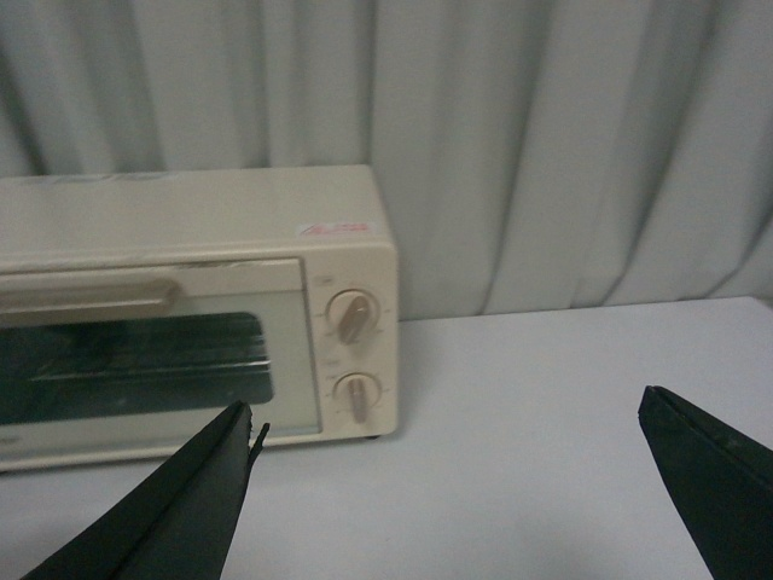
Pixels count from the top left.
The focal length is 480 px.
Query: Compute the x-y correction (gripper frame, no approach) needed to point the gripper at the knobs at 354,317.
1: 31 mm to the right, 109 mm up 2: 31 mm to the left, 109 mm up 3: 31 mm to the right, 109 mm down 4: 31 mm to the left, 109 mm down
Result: 4: 31 mm to the left, 109 mm down
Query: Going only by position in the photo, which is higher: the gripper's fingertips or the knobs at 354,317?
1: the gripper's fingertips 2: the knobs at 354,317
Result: 2: the knobs at 354,317
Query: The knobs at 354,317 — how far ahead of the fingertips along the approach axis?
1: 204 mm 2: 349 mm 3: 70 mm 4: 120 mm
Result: 1: 204 mm
